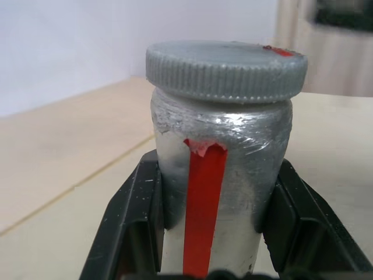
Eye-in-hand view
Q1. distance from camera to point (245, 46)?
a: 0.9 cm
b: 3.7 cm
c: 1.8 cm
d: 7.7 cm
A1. d

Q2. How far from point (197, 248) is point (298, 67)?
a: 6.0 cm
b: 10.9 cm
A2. a

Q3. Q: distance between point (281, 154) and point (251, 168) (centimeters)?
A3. 1.2 cm.

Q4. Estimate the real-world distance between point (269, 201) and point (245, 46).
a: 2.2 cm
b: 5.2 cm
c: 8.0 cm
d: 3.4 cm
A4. b

